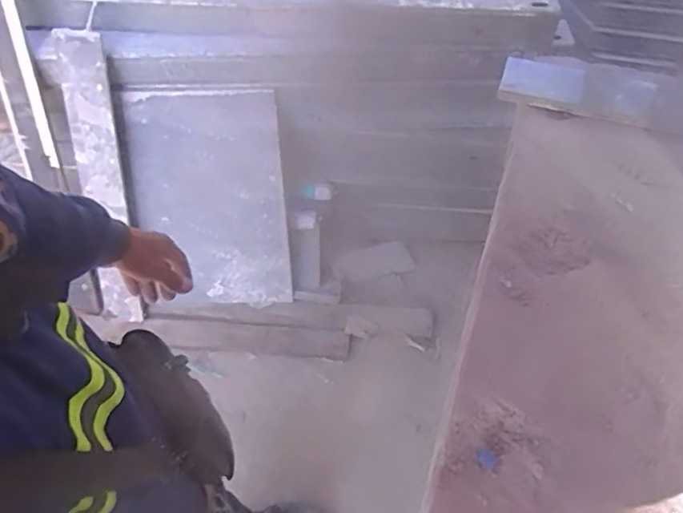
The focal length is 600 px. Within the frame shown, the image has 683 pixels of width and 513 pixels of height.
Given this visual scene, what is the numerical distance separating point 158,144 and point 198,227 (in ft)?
0.729

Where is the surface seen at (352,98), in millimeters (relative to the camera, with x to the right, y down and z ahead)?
(25, -348, 1318)

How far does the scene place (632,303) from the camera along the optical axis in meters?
0.790

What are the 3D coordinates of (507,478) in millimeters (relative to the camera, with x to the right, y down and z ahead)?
(187, 251, 672)

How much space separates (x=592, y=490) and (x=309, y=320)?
40.03 inches

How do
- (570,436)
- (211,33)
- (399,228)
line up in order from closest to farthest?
(570,436), (211,33), (399,228)

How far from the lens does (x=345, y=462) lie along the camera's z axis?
139.0 cm

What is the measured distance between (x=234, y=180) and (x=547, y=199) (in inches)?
31.31

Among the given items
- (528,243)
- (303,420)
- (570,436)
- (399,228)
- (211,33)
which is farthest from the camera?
(399,228)

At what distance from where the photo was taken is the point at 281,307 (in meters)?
1.619

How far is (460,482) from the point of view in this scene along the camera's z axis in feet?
2.185

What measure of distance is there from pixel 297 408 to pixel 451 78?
2.816 ft

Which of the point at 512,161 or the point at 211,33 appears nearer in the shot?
the point at 512,161

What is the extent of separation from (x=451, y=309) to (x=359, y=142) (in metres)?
0.526

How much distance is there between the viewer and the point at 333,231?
5.291ft

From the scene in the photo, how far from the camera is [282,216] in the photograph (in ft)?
4.913

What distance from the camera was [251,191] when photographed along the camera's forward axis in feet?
4.770

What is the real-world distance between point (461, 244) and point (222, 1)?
2.810 ft

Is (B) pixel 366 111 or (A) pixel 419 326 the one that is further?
(A) pixel 419 326

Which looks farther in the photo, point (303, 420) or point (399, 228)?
point (399, 228)

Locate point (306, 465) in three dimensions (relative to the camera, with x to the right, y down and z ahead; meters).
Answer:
(-0.082, 0.482, 1.379)

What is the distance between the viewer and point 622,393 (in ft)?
2.361

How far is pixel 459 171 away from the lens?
4.953 ft
